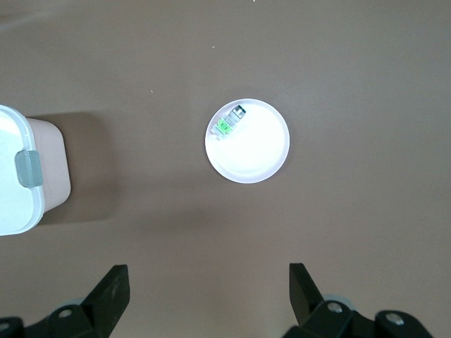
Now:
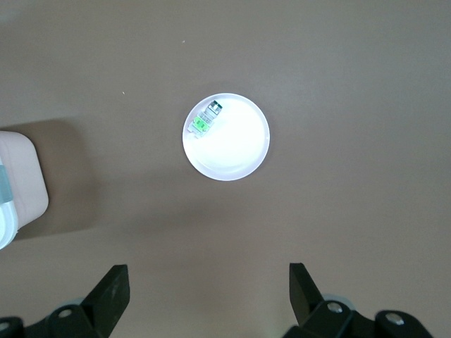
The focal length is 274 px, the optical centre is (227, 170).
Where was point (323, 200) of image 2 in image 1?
[336, 209]
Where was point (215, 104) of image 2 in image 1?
[240, 108]
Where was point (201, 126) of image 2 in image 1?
[225, 128]
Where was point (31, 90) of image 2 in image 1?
[65, 83]
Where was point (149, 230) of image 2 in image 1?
[165, 226]
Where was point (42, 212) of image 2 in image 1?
[64, 199]
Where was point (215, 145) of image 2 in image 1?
[236, 148]
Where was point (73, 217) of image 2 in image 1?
[92, 208]
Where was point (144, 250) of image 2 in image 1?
[158, 245]
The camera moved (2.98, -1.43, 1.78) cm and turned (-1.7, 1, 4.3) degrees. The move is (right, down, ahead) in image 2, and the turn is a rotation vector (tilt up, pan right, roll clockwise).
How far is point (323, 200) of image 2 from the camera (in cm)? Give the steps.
In image 1: (336, 209)
Lens distortion: small
Without the rotation = (336, 209) rotated by (1.7, -1, -4.3) degrees = (332, 193)
Disparity in x = 332 − 323 = 9 px, too small to triangulate
Depth ≈ 61.2 cm
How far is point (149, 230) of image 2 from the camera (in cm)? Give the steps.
In image 1: (165, 226)
Lens distortion: small
Without the rotation = (165, 226) rotated by (1.7, -1, -4.3) degrees = (164, 222)
Disparity in x = 164 − 149 = 15 px
Pixels from centre = 164 − 227 = -63 px
Depth = (focal length × move right − pixels from centre × move ahead) / disparity = (274 × 2.98 − (-63) × 1.78) / 15 = (816.52 − (-112.14)) / 15 = 928.66 / 15 = 61.9 cm
